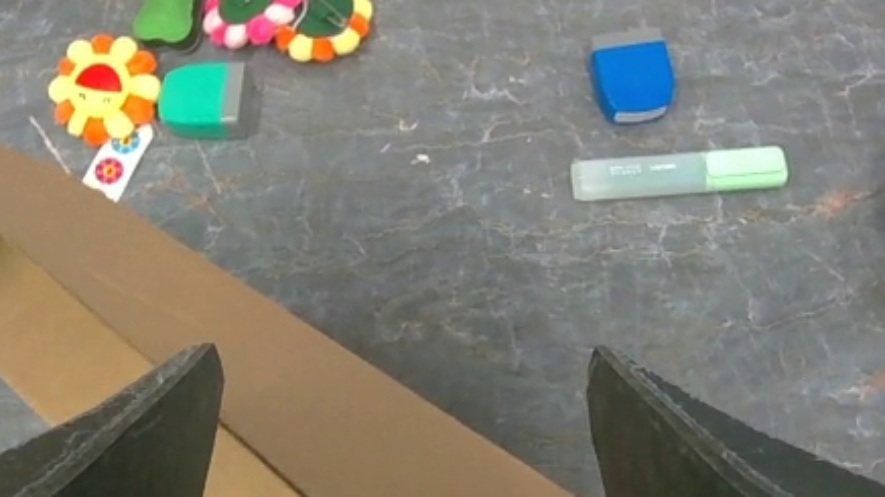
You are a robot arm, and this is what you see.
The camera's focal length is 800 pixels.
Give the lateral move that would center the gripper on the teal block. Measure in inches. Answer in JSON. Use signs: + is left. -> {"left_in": 4.7}
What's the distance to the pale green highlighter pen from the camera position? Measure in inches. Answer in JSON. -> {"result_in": 17.0}
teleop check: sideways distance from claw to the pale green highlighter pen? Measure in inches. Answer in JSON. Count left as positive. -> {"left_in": -6.9}
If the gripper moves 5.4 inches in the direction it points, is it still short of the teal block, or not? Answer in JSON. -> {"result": true}
